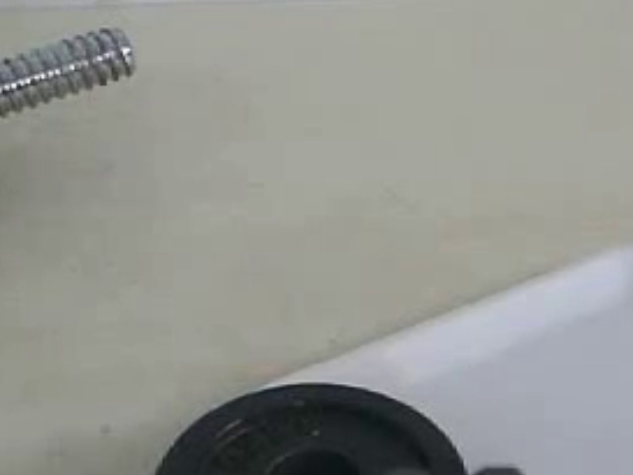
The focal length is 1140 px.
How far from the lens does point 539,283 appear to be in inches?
16.40

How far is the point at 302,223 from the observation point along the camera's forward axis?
1.588 feet

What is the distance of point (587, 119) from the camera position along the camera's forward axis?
52.7 cm

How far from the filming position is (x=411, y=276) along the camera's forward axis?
44.4 cm

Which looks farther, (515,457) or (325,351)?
(325,351)

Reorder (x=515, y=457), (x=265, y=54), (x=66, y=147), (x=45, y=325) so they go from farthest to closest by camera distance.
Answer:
(x=265, y=54) → (x=66, y=147) → (x=45, y=325) → (x=515, y=457)

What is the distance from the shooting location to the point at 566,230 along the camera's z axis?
45.6 cm

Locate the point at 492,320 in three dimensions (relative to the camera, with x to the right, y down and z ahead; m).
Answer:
(0.063, 0.030, 0.407)

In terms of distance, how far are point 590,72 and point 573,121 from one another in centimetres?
4.9

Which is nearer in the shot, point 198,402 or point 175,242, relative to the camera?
point 198,402

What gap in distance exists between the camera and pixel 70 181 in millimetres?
532

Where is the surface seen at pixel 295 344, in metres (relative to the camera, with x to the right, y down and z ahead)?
(-0.007, 0.039, 0.420)

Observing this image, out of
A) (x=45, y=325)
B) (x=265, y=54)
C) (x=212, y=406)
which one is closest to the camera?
(x=212, y=406)

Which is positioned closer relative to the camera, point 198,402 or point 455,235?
point 198,402

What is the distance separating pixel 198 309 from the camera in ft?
1.46

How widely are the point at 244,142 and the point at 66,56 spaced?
8.8 cm

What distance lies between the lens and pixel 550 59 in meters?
0.58

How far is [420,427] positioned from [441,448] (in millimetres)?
11

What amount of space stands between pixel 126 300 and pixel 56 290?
3.0 centimetres

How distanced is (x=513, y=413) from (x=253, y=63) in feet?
0.98

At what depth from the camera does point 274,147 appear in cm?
53.9

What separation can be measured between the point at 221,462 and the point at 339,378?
0.07 m

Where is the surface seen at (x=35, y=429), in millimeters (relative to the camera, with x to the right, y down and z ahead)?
(-93, 65, 401)
